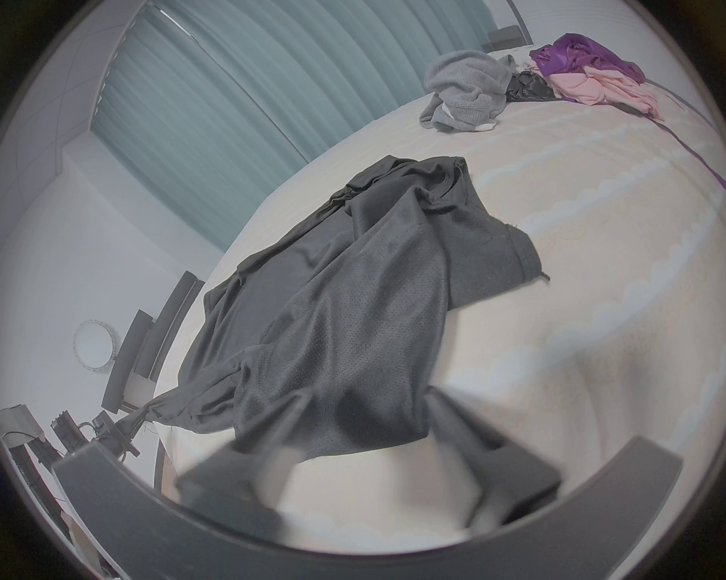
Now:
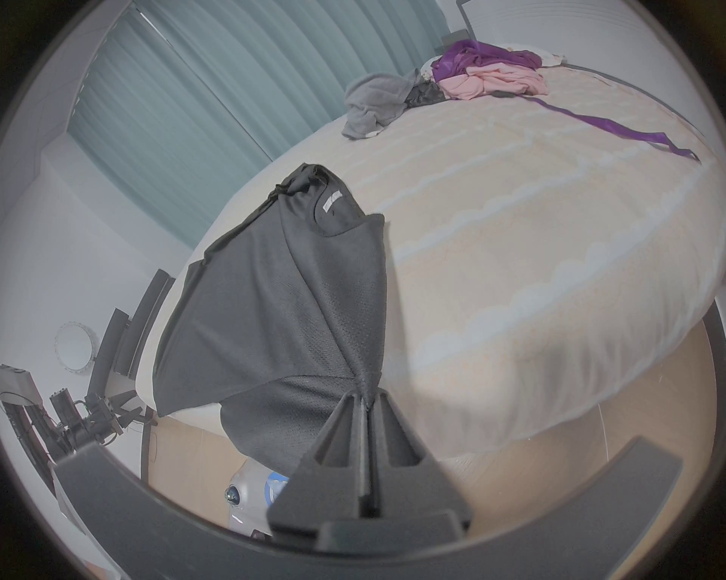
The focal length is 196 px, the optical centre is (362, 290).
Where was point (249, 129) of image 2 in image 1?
[283, 128]
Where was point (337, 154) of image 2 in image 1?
[435, 148]
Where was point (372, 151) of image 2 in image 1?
[515, 152]
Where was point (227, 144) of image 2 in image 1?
[260, 144]
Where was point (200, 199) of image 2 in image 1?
[231, 201]
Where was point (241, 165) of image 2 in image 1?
[274, 166]
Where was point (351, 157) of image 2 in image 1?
[475, 156]
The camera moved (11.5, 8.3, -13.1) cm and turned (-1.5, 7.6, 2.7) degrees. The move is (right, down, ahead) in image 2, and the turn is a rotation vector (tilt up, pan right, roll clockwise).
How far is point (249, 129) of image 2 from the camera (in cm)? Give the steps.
In image 1: (283, 128)
Lens distortion: too large to triangulate
Depth ~ 112.3 cm
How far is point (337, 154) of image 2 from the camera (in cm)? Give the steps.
In image 1: (435, 148)
Lens distortion: too large to triangulate
Depth ~ 37.4 cm
